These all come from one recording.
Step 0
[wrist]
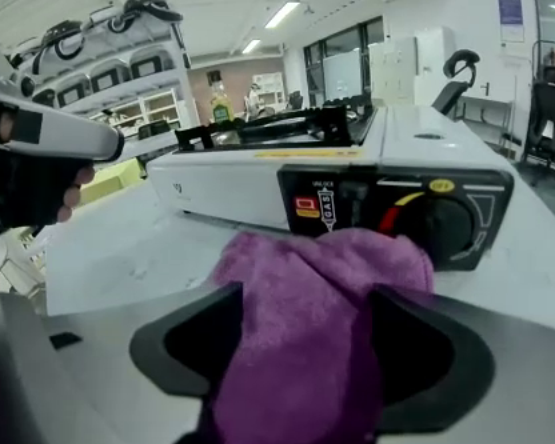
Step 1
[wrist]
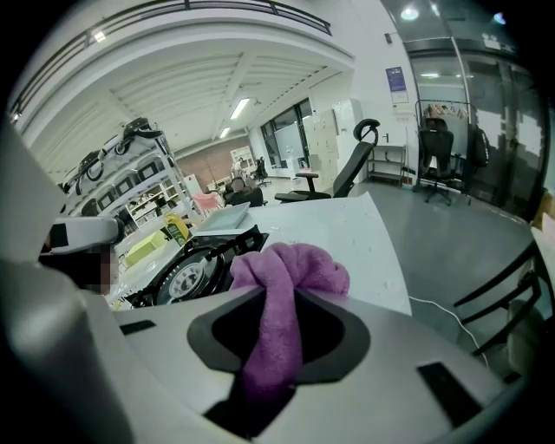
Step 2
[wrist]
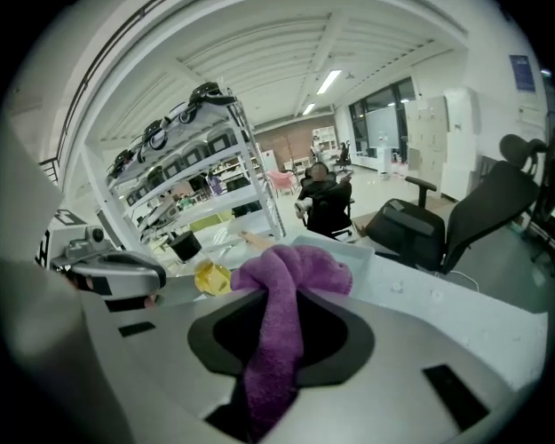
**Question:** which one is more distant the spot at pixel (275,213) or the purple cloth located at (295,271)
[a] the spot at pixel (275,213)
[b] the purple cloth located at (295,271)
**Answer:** a

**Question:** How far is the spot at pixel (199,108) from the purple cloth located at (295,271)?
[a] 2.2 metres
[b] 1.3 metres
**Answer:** b

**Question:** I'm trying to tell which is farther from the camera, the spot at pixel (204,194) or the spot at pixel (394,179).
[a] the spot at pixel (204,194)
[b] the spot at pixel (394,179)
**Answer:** a

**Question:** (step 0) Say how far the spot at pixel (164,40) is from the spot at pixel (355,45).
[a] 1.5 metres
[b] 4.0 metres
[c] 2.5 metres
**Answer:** b

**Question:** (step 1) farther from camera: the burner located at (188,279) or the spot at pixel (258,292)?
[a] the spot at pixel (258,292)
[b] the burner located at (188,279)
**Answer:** b

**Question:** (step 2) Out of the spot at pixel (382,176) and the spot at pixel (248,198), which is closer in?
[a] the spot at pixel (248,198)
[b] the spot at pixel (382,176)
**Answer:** a

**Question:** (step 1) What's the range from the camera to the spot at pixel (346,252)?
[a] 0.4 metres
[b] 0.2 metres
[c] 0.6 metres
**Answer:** b

